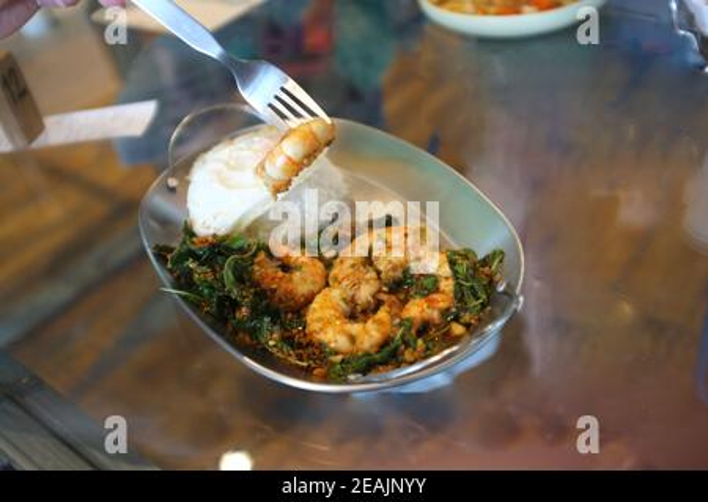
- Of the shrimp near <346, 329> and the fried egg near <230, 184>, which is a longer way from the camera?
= fried egg
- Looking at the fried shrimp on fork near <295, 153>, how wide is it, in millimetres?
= 21
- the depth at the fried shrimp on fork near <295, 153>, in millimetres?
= 578
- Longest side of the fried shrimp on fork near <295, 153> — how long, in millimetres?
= 50
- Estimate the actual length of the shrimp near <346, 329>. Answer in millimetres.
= 46
